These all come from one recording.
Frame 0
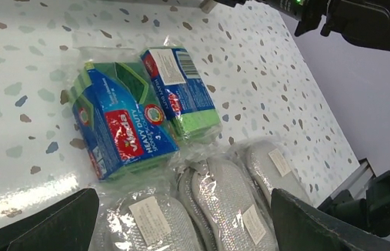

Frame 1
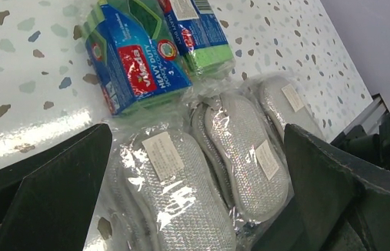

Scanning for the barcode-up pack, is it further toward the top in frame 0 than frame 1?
No
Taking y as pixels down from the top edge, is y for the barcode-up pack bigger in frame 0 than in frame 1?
Yes
